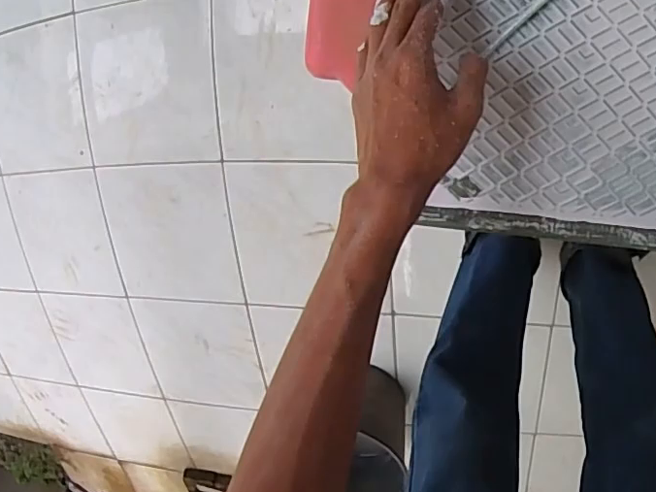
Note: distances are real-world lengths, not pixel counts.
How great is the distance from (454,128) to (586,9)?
151mm

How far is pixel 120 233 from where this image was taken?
1193 mm

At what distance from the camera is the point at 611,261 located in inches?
30.94

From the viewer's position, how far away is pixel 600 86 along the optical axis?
0.409 metres

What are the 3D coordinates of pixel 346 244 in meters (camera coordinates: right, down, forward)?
(0.011, -0.001, 0.353)

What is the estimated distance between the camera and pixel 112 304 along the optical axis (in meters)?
1.310

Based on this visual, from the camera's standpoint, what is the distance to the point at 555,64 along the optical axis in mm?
412

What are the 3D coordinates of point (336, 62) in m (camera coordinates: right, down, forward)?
(-0.002, -0.145, 0.464)

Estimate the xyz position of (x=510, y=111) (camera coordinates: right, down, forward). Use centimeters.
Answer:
(13.5, -10.6, 44.1)

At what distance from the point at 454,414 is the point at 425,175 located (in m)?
0.283

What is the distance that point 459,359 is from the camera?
1.949 ft

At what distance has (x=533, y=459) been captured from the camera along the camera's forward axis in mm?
1234

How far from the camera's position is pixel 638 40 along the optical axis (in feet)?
1.258

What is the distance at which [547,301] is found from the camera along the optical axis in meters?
1.048
